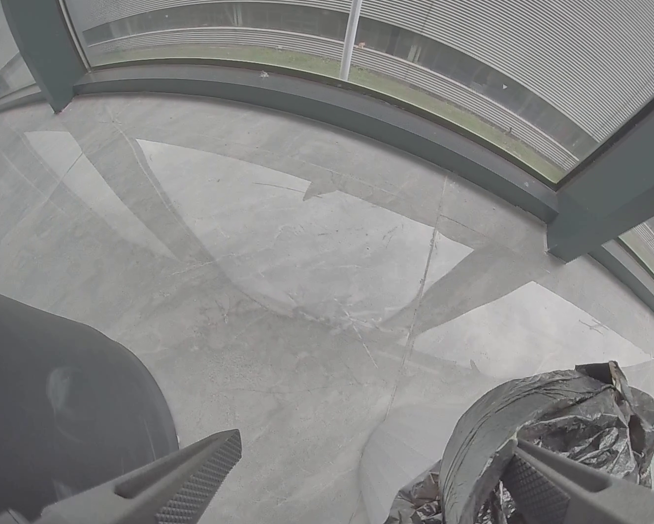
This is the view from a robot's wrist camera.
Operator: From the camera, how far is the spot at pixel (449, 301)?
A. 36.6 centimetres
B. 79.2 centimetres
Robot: A.
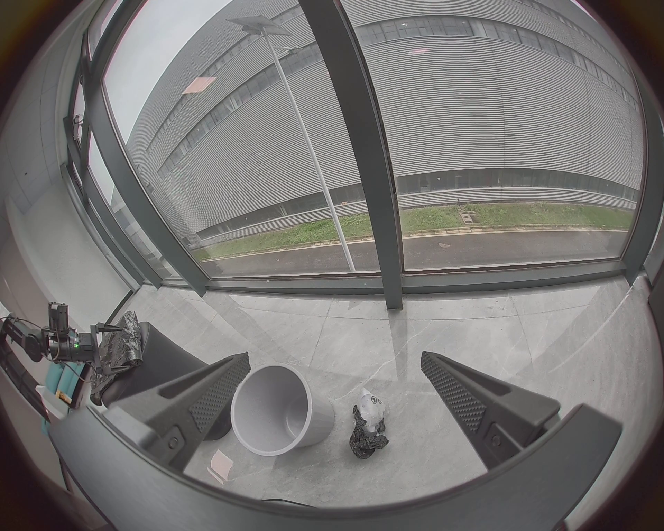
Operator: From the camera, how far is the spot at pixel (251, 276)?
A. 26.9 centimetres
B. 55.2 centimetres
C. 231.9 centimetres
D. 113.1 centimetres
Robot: D.
